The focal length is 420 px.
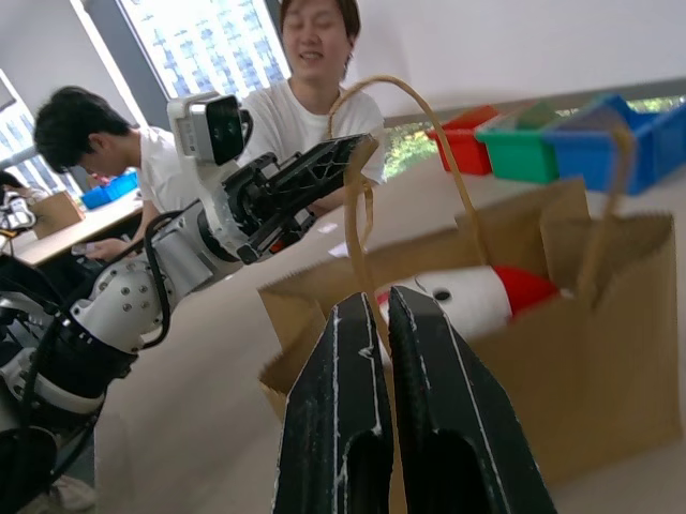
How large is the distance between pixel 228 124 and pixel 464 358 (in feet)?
0.81

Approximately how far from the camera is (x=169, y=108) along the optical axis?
275 millimetres

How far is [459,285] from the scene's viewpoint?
23.4 centimetres

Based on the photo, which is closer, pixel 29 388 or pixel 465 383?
pixel 465 383

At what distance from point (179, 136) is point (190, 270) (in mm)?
95

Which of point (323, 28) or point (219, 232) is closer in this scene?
point (219, 232)

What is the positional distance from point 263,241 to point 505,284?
0.15 meters

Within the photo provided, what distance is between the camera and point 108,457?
1.306 feet

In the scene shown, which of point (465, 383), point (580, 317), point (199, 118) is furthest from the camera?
point (199, 118)

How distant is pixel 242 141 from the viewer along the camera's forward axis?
0.939ft

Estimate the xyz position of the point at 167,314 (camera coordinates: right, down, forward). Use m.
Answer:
(-0.126, 0.043, 0.315)

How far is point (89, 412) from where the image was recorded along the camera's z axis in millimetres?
311

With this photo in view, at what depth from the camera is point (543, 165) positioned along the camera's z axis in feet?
1.78

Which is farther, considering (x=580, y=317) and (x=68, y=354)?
(x=68, y=354)

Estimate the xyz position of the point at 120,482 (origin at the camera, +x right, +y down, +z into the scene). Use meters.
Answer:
(-0.186, 0.194, 0.361)

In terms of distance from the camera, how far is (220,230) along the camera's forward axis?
0.29 metres

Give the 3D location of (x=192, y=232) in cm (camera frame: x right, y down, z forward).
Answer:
(-10.4, -1.7, 30.5)

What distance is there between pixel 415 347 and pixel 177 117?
25.4 centimetres

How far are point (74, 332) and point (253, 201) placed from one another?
0.16m

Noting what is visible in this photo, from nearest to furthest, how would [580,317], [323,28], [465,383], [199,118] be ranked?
1. [465,383]
2. [580,317]
3. [199,118]
4. [323,28]

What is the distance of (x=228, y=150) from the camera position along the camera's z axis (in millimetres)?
281

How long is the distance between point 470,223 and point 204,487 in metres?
0.28

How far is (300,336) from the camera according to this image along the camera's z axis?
0.23 m
